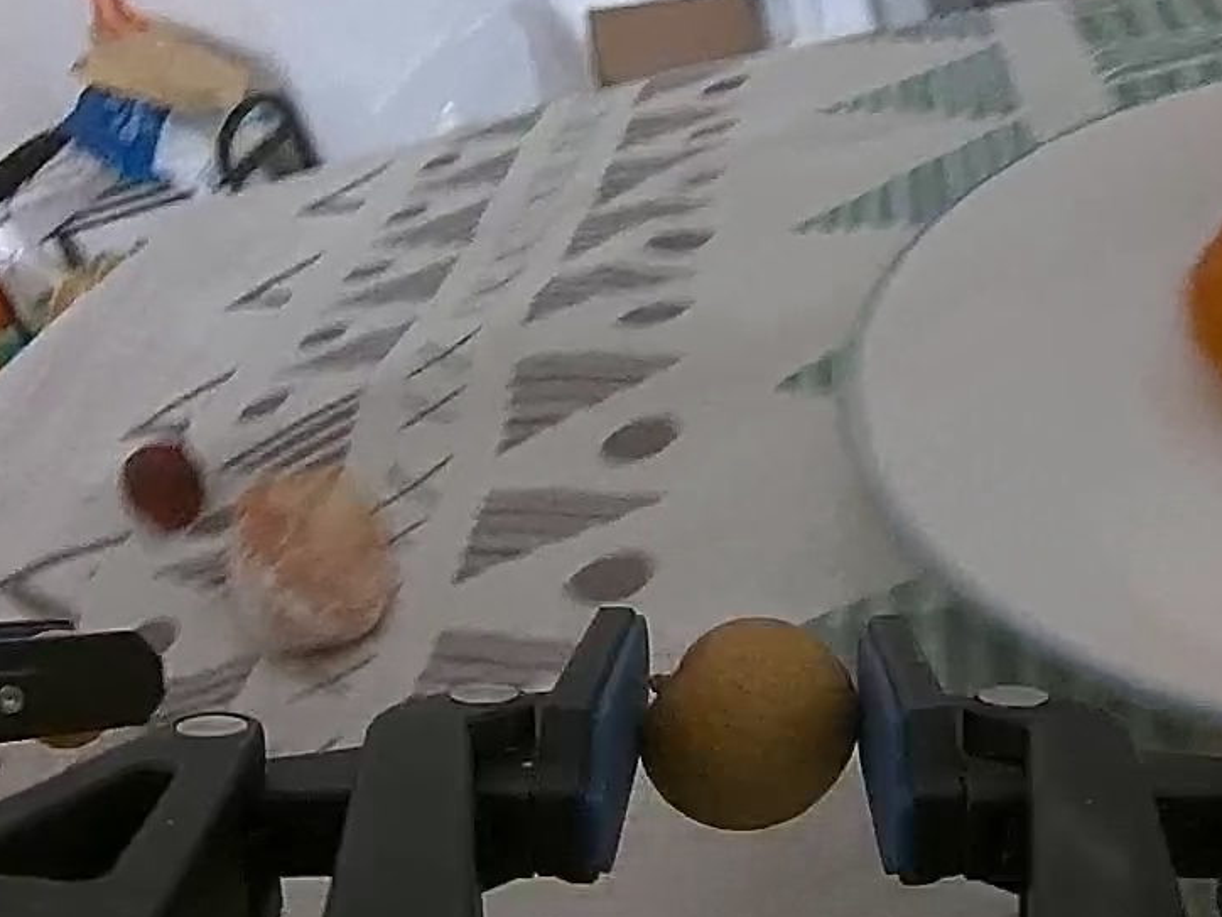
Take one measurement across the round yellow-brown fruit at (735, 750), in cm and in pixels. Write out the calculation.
Actual span: about 2.2 cm
Opposite edges: (687, 815), (817, 642)
Span in the image = sqrt((817 - 687)^2 + (815 - 642)^2) = 216 px
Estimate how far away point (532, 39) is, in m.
1.67
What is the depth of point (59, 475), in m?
0.38
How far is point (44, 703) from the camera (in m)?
0.18
